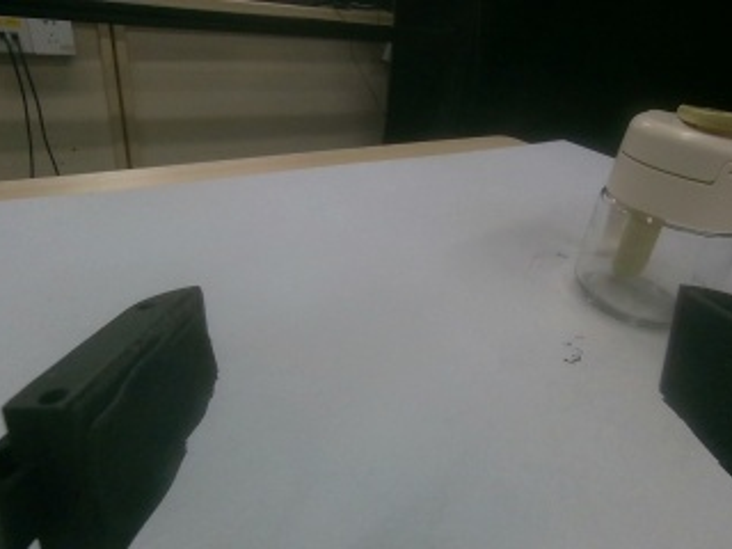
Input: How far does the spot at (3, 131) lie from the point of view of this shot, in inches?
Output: The spot at (3, 131) sits about 48.7 in away.
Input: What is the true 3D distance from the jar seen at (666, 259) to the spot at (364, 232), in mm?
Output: I get 198 mm.
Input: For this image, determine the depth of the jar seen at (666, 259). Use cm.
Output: 27.9 cm.
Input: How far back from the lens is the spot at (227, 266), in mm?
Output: About 309 mm.
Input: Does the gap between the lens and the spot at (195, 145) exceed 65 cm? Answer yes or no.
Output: Yes
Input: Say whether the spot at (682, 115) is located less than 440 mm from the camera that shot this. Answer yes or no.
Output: Yes
